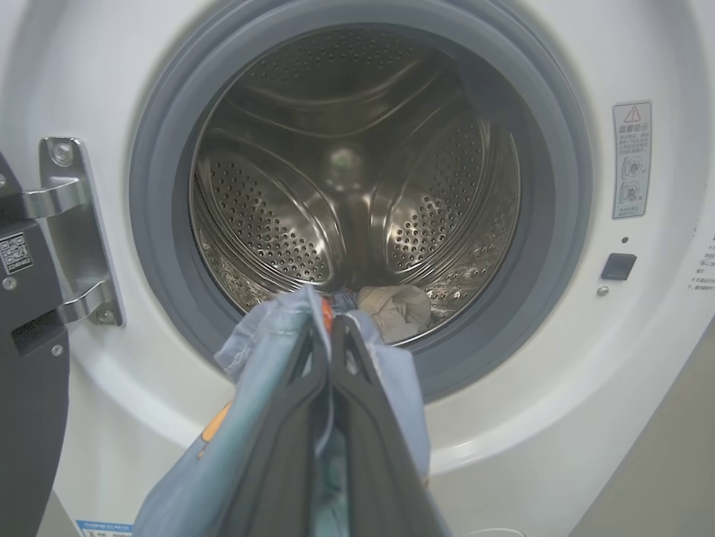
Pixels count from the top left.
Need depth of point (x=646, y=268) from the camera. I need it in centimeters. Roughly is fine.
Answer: 30 centimeters
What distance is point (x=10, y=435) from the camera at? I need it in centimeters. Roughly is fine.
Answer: 20 centimeters
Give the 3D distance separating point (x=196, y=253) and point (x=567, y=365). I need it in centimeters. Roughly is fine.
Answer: 34 centimeters
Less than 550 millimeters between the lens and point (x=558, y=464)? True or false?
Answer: true
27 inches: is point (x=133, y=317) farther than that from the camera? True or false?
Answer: false
